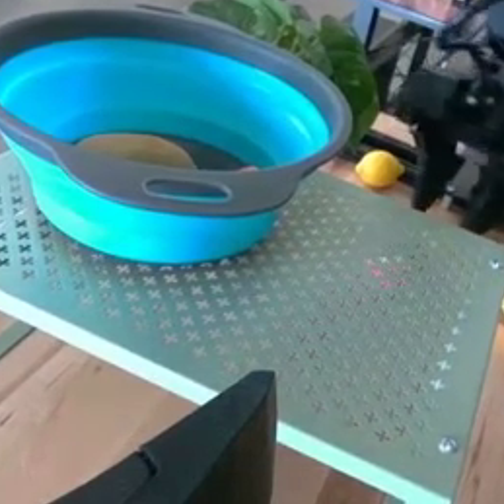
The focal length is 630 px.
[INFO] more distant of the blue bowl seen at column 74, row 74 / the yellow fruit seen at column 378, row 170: The yellow fruit.
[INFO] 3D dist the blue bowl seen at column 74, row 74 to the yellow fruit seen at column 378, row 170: 17 in.
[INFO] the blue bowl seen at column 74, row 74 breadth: 7 in.
